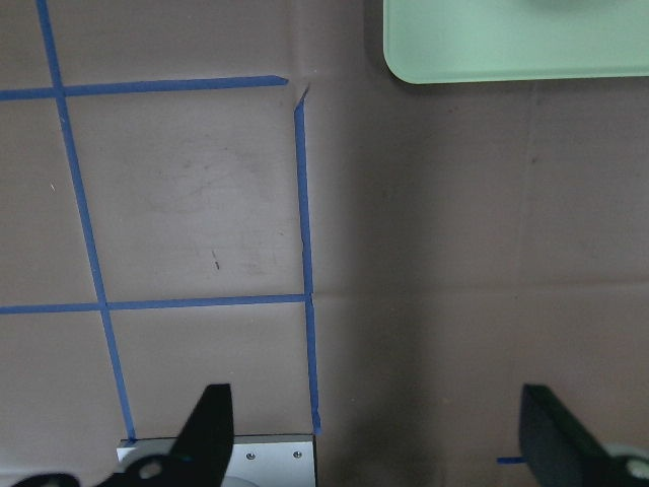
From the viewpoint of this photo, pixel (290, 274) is 53.4 cm away.
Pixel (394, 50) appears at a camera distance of 45.9 cm.
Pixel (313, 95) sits 47.4 cm from the camera.
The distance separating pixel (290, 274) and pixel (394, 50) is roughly 26.0 cm.
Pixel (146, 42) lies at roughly 45.7 cm from the camera.
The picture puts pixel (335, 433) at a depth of 60.2 cm.
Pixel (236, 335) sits 55.7 cm from the camera.
